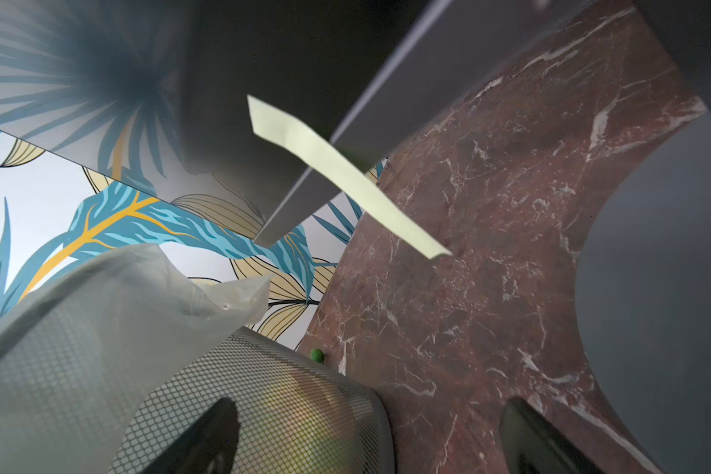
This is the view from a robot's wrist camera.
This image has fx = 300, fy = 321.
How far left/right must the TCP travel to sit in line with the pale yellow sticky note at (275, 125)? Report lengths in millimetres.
Left by 30 mm
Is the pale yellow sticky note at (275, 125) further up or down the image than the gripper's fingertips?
Up
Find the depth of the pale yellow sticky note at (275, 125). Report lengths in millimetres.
93 mm
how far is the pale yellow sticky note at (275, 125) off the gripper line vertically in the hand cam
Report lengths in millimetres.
Up by 76 mm
